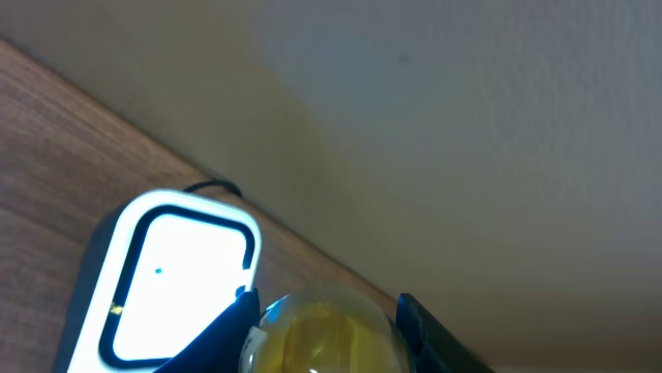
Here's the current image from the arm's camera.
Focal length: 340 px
(1) How far apart, point to point, are the spot at <430, 286> and the spot at <585, 107> in centimeters? Answer in JSON.
Solution: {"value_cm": 29.4}
(2) So how far away from us is the spot at <302, 139> in this picture in centimeters? Answer in JSON.
Solution: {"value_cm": 25.3}
(3) what depth is the spot at <585, 107> at
Measure in centimeters. Answer in JSON.
Solution: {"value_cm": 18.9}
